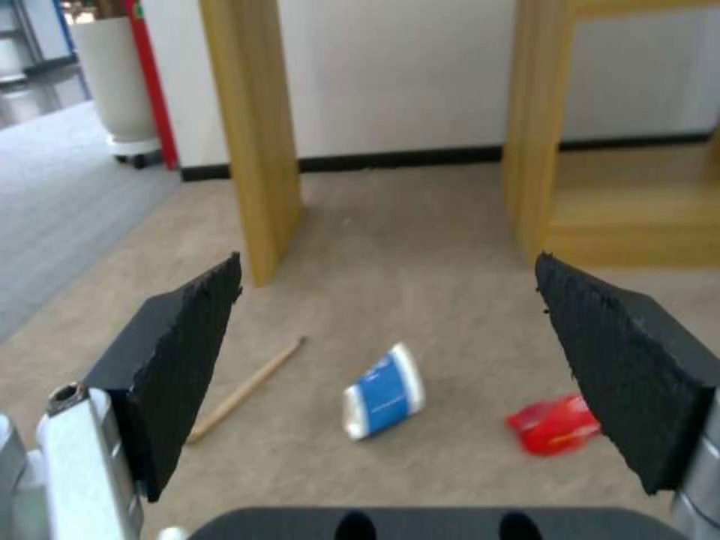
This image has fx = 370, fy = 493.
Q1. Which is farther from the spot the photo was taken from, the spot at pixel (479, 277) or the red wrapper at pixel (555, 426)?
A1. the spot at pixel (479, 277)

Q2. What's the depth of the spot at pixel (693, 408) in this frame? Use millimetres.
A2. around 71 millimetres

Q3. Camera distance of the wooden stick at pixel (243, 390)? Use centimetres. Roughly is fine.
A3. around 65 centimetres

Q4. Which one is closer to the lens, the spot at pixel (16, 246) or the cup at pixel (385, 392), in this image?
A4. the cup at pixel (385, 392)

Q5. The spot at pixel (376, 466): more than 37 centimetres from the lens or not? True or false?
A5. true

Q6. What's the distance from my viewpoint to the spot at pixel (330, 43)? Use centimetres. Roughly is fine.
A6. around 130 centimetres

